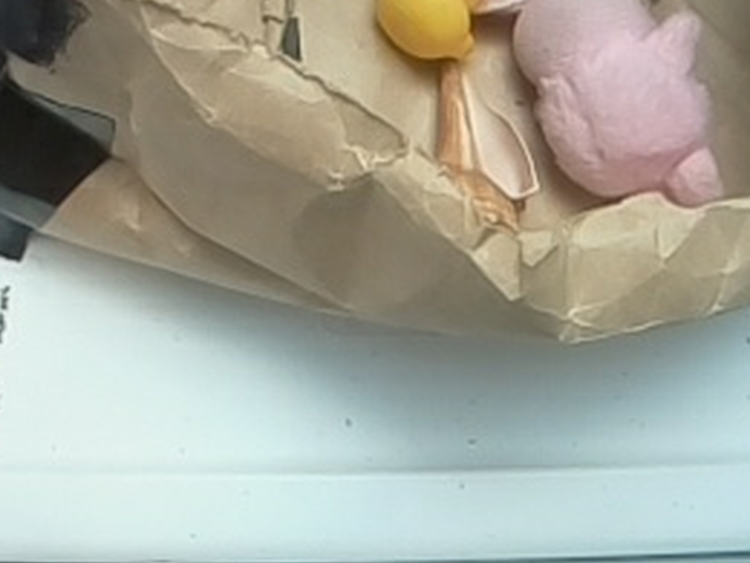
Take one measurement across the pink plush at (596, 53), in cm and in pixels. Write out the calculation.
True size ~ 4.7 cm
Edges: (519, 65), (699, 39)
Size in the image = sqrt((699 - 519)**2 + (65 - 39)**2) = 182 px
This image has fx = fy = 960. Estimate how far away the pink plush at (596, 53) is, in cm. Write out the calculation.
Distance from the camera = focal length * true size / size in the image = 960 * 4.7 / 182 = 24.8 cm
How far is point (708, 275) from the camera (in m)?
0.185
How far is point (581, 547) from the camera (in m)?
0.273
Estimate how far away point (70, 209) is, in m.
0.242
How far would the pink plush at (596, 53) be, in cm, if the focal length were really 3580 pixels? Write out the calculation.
Distance from the camera = focal length * true size / size in the image = 3580 * 4.7 / 182 = 92.5 cm
